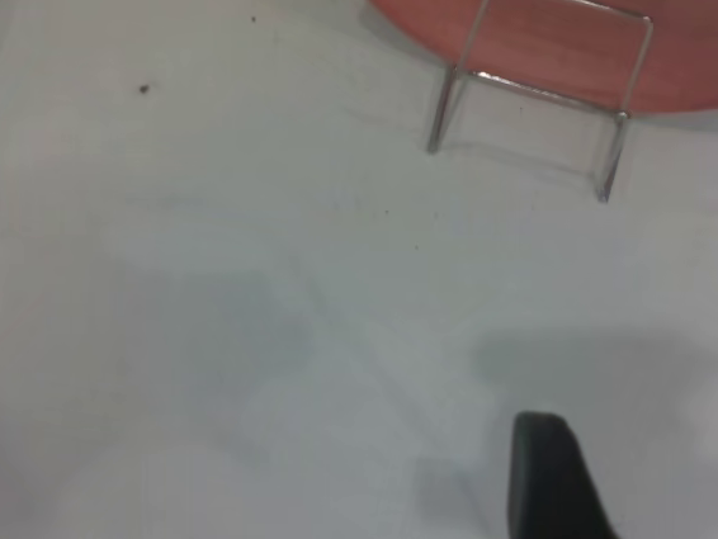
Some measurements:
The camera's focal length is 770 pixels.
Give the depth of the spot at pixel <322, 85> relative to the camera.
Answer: roughly 15.3 in
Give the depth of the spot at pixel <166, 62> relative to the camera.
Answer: roughly 15.7 in
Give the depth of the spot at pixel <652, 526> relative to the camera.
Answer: roughly 13.6 in
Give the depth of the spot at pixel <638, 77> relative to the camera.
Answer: roughly 13.7 in
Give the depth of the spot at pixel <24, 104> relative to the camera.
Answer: roughly 15.9 in
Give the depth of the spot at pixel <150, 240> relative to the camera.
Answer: roughly 15.3 in
